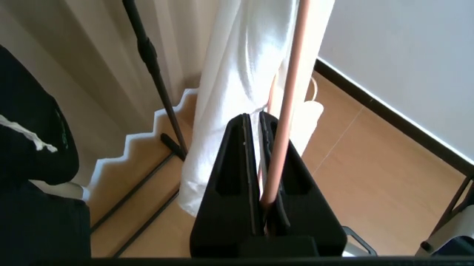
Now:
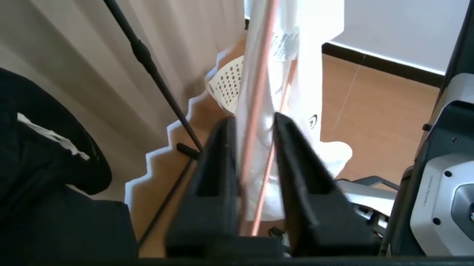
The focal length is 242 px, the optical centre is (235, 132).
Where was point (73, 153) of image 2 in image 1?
[38, 148]
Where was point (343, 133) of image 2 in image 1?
[329, 170]
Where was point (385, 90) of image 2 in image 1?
[381, 139]
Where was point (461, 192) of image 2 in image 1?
out of view
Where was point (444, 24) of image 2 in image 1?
[456, 97]
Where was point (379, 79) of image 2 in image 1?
[378, 126]
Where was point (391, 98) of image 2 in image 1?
[384, 149]
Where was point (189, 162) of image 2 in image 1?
[169, 155]
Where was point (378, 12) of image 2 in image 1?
[399, 64]
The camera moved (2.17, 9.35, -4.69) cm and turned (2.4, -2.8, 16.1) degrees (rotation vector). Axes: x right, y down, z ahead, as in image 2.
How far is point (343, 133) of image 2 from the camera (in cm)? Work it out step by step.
Same point in image 1: (329, 170)
Lens distortion: small
Corrected for the turn = (329, 170) rotated by (-2.4, 2.8, -16.1) degrees = (352, 151)
Disparity in y = 151 - 133 = 18 px
Pixels from centre = 151 - 132 = 19 px
Depth = (focal length × move down - pixels from centre × move ahead) / disparity = (242 × 9.35 - 19 × (-4.69)) / 18 = (2262.7 - (-89.11)) / 18 = 2351.81 / 18 = 130.7 cm
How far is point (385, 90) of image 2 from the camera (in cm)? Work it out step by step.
Same point in image 1: (381, 139)
Lens distortion: small
Corrected for the turn = (381, 139) rotated by (-2.4, 2.8, -16.1) degrees = (395, 106)
Disparity in y = 106 - 90 = 16 px
Pixels from centre = 106 - 132 = -26 px
Depth = (focal length × move down - pixels from centre × move ahead) / disparity = (242 × 9.35 - (-26) × (-4.69)) / 16 = (2262.7 - 121.94) / 16 = 2140.76 / 16 = 133.8 cm
